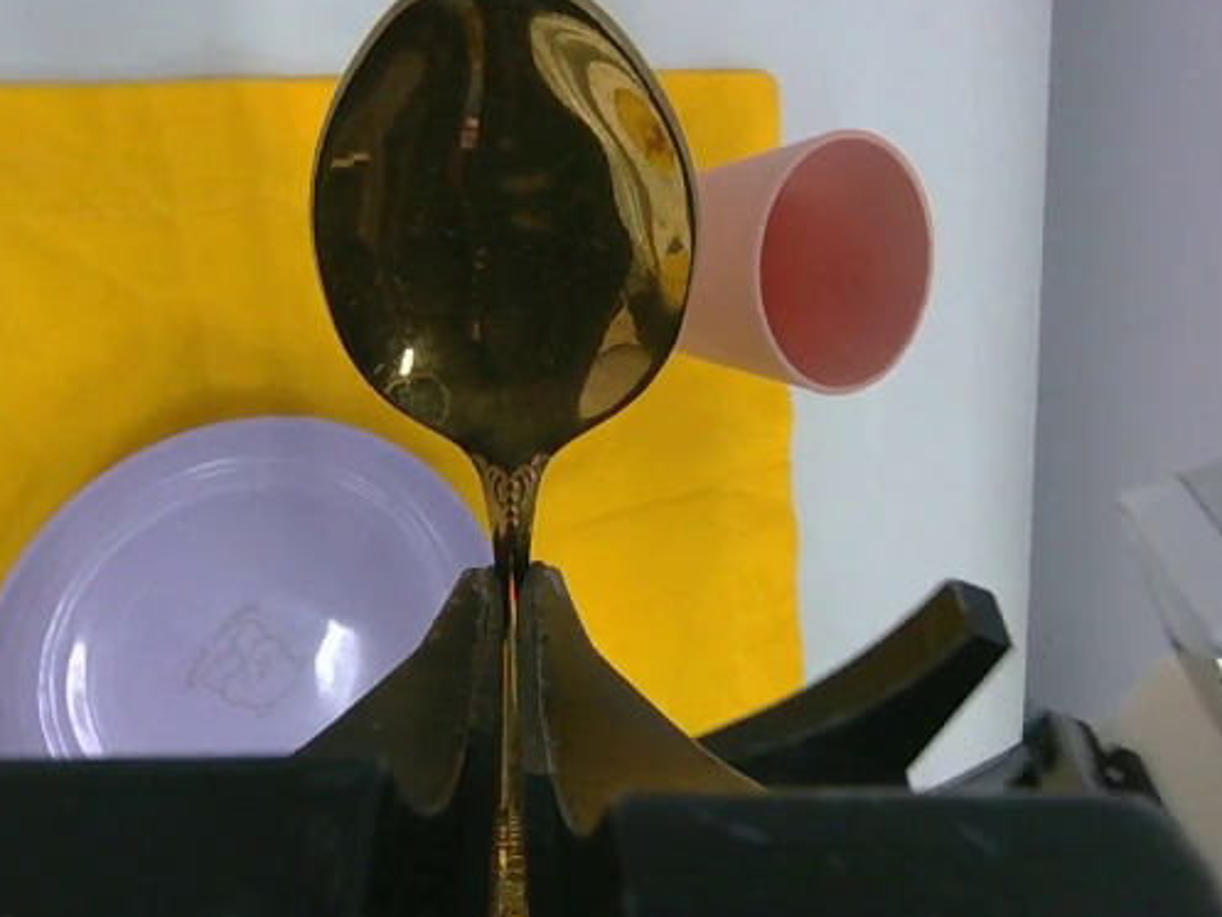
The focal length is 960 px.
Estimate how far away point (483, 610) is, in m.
0.119
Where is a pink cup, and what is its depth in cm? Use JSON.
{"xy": [817, 234], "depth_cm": 36.9}
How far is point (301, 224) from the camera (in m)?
0.353
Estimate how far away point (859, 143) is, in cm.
31.7
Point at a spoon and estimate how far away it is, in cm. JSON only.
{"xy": [505, 180], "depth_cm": 12.2}
